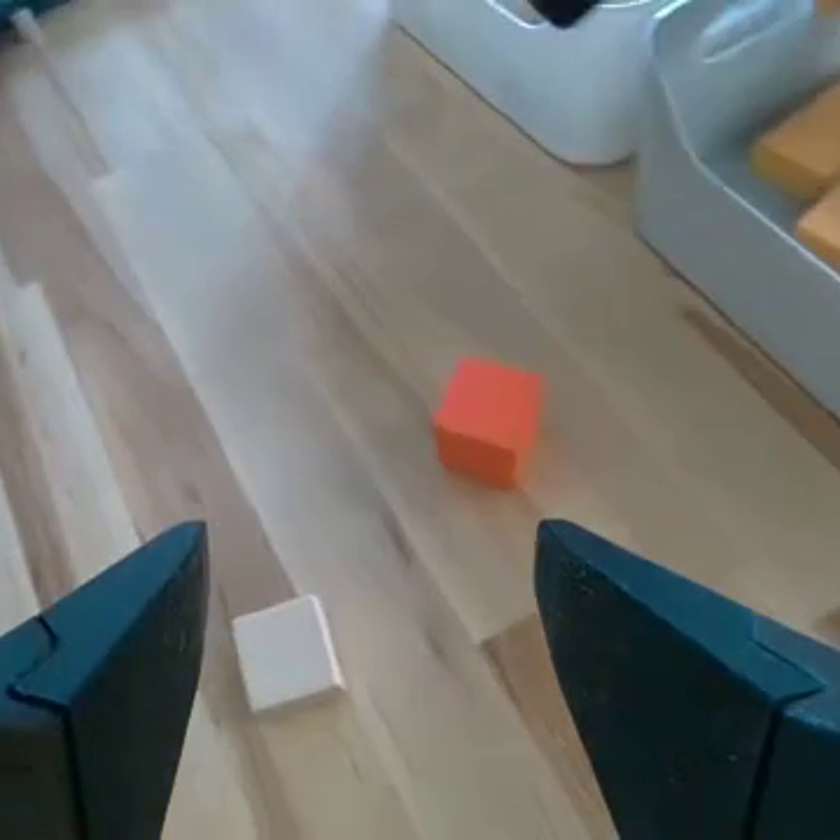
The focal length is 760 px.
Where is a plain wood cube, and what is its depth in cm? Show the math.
Location: (285, 652)
Opposite edges: (271, 608), (300, 702)
Span in the image = sqrt((300 - 271)**2 + (702 - 608)**2) = 98 px
True span ~ 3.1 cm
Distance = focal length * true span / span in the image = 760 * 3.1 / 98 = 24.0 cm
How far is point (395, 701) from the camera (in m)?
0.240
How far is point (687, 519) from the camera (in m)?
0.250
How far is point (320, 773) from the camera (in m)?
0.234
